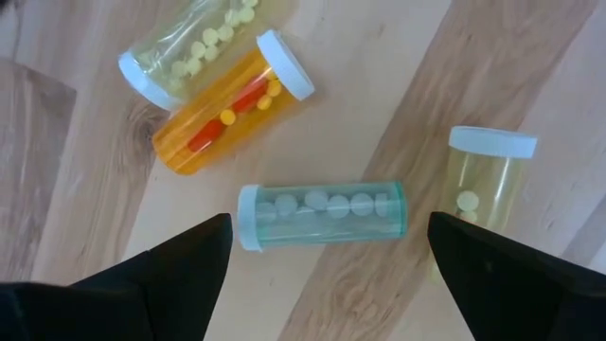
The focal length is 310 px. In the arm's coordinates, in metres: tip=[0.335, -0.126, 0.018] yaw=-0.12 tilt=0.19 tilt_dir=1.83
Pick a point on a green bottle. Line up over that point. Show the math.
Green bottle: at (322, 215)
Going straight down, the gripper lands at: (333, 219)
Offset right in the picture ≈ -0.004 m
Offset up in the picture ≈ 0.002 m
Picture right, in the arm's axes = (cos(yaw), sin(yaw)) = (cos(-0.12), sin(-0.12)) = (0.993, -0.120)
Picture up, in the arm's axes = (-sin(yaw), cos(yaw)) = (0.120, 0.993)
Move = offset right · picture right + offset up · picture up = -0.004 · (0.993, -0.120) + 0.002 · (0.120, 0.993) = (-0.004, 0.002) m
Goal = tip + move = (0.335, -0.126) + (-0.004, 0.002) = (0.331, -0.124) m
Length of the move = √((-0.004)² + 0.002²) = 0.004 m
Lined up before the move (within 0.02 m)? 0.004 < 0.02, so yes
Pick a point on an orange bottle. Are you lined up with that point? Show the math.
Orange bottle: at (232, 112)
Going straight down, the gripper lands at: (333, 219)
Offset right in the picture ≈ -0.040 m
Offset up in the picture ≈ 0.041 m
Picture right, in the arm's axes = (cos(yaw), sin(yaw)) = (cos(-0.12), sin(-0.12)) = (0.993, -0.120)
Picture up, in the arm's axes = (-sin(yaw), cos(yaw)) = (0.120, 0.993)
Move = offset right · picture right + offset up · picture up = -0.040 · (0.993, -0.120) + 0.041 · (0.120, 0.993) = (-0.035, 0.046) m
Goal = tip + move = (0.335, -0.126) + (-0.035, 0.046) = (0.300, -0.080) m
Length of the move = √((-0.035)² + 0.046²) = 0.058 m
Lined up (within 0.02 m)? 0.058 ≥ 0.02, so no
